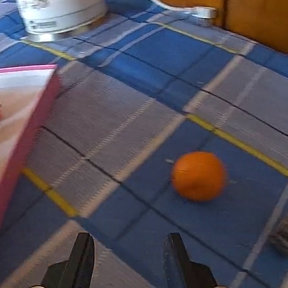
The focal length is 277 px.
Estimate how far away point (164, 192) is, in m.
0.234
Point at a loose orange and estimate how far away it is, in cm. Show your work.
Location: (197, 177)
Edge pixels: (170, 176), (227, 176)
Size in the image = 227 − 170 = 57 px
Actual size ≈ 4.5 cm
Depth = focal length × actual size ÷ size in the image = 277 × 4.5 ÷ 57 = 21.9 cm
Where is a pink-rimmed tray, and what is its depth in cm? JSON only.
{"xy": [8, 186], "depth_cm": 22.8}
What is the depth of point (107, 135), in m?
0.274
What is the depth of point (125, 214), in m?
0.224
